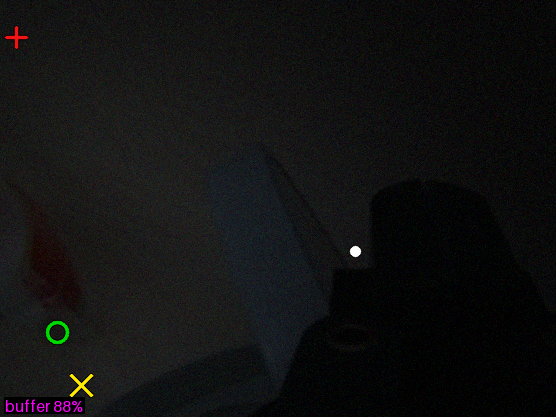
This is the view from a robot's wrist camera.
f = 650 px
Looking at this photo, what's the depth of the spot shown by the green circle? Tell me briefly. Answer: I'd estimate 32.8 centimeters.
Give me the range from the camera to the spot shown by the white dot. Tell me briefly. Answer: 32.8 centimeters from the camera.
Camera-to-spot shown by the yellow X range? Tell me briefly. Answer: I'd estimate 31.7 centimeters.
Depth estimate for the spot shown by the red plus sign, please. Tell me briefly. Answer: I'd estimate 55.4 centimeters.
